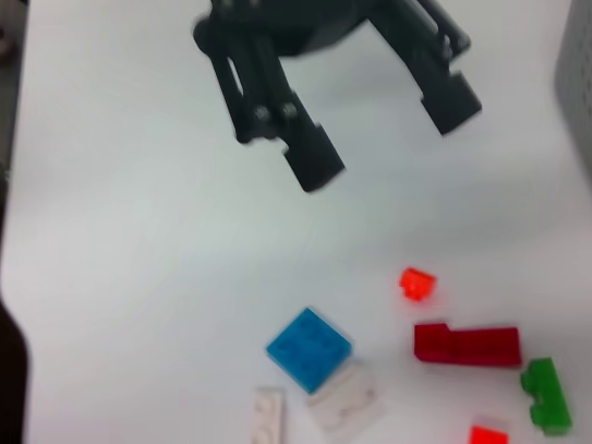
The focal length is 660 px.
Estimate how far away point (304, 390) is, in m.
0.329
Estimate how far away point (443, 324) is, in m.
0.327
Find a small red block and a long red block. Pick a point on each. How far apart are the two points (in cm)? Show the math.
Small red block: pixel (417, 283), depth ≈ 34.2 cm
Long red block: pixel (494, 346), depth ≈ 31.9 cm
Difference in the image plane ≈ 4.1 cm
Depth difference = 34.2 - 31.9 = 2.3 cm
Total distance = sqrt(difference in the image plane^2 + depth difference^2) = sqrt(4.1^2 + 2.3^2) = 4.7 cm
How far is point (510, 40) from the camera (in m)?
0.448
